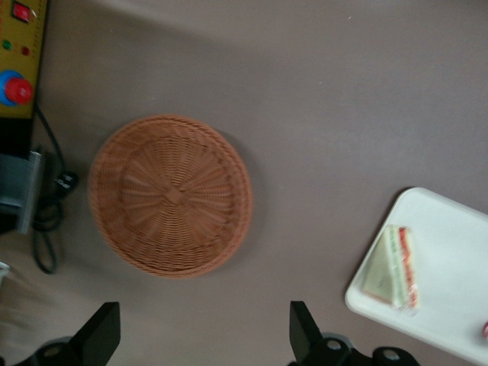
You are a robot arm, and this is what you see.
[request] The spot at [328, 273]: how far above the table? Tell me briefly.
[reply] Its height is 0 millimetres.
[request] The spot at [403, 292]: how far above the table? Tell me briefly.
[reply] It's 35 millimetres up.
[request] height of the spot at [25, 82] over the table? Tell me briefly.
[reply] Its height is 62 millimetres.
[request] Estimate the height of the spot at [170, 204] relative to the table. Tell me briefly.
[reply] Its height is 15 millimetres.
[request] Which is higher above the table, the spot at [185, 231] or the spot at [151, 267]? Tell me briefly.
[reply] The spot at [151, 267] is higher.
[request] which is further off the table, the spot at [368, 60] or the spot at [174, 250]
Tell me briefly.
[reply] The spot at [174, 250] is higher.
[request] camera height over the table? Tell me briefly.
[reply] It's 547 millimetres up.
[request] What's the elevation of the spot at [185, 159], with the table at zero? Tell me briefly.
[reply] Its height is 17 millimetres.
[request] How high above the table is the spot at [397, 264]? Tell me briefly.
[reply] It's 16 millimetres up.
